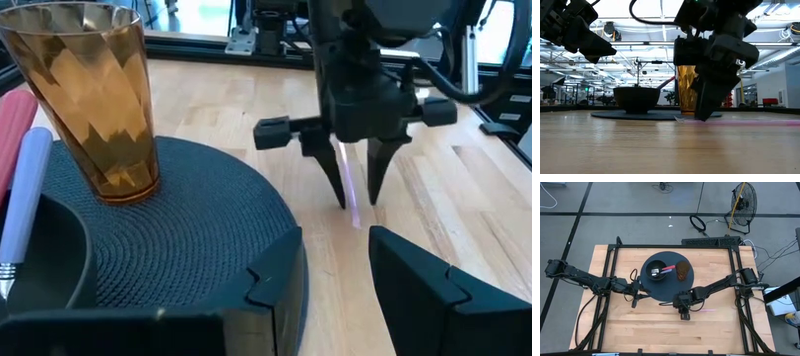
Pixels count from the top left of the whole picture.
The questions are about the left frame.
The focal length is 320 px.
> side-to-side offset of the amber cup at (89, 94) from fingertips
0.166 m left
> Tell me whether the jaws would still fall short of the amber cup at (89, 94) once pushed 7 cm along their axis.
Yes
